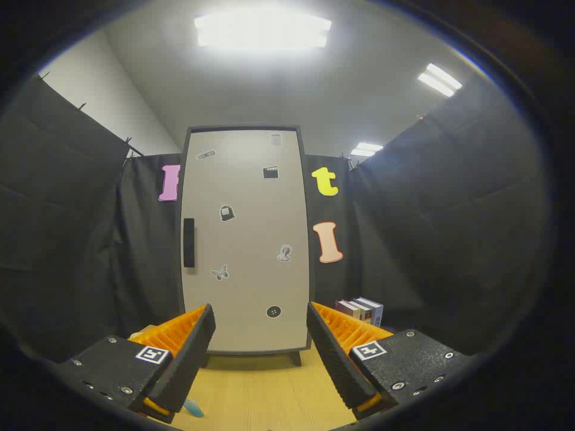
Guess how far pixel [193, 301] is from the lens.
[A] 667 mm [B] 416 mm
[B] 416 mm
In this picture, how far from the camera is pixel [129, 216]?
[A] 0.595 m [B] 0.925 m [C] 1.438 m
[B] 0.925 m
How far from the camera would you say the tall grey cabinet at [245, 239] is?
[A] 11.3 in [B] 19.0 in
[B] 19.0 in
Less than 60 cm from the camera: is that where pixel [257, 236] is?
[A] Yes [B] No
[A] Yes
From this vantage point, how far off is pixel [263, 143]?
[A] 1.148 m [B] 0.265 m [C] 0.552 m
[C] 0.552 m
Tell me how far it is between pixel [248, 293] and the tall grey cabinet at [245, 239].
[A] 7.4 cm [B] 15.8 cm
[B] 15.8 cm
